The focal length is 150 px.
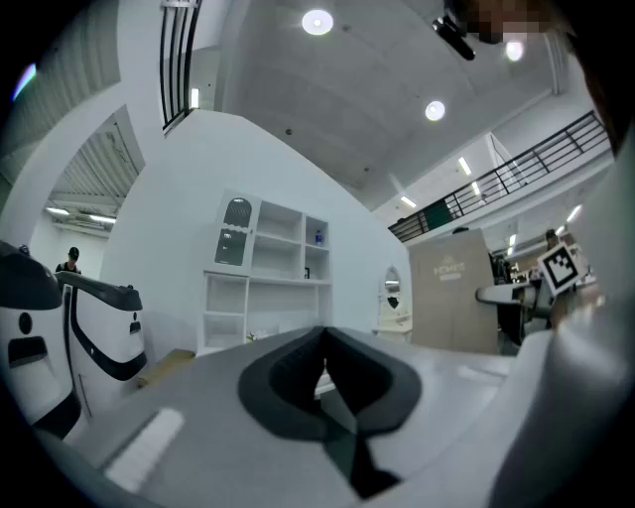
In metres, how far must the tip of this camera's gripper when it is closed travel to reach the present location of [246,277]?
1.010

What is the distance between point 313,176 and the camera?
206.9cm

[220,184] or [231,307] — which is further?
[220,184]

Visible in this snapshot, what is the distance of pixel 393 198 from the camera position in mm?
4888

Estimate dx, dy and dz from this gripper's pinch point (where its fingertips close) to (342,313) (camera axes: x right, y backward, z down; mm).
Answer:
(236, -1471, 604)

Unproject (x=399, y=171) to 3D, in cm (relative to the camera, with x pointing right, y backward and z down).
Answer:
(281.8, -462.1, -296.7)

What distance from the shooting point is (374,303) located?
74.20 inches

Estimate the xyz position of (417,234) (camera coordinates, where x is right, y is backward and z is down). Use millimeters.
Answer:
(3208, -4469, -635)

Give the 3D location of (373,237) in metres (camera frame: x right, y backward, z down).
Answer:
(0.848, -2.323, -0.258)

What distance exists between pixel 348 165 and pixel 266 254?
16.764 feet

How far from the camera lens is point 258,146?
5.647 ft

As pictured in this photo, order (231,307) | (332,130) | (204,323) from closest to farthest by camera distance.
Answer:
(204,323) → (231,307) → (332,130)

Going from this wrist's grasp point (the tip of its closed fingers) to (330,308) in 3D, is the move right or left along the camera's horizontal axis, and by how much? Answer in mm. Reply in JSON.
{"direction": "right", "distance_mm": 83}

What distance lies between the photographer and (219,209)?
0.975 meters

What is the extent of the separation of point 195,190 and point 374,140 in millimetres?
5216

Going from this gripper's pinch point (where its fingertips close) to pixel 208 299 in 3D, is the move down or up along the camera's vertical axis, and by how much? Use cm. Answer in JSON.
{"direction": "down", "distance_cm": 28.4}

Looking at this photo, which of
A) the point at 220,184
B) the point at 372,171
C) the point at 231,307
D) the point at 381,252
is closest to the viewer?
the point at 231,307

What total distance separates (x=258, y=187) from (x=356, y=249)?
4.800 feet

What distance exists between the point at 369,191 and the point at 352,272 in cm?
486.8

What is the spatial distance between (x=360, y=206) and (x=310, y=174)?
0.986 m

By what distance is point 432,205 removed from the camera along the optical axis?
4109 mm

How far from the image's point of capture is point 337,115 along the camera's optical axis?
3341mm

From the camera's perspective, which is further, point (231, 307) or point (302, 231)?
point (302, 231)

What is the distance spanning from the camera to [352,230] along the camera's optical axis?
2.106 meters

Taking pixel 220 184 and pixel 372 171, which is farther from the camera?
pixel 372 171

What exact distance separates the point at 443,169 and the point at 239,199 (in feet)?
20.140

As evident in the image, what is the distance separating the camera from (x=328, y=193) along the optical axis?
6.911 feet
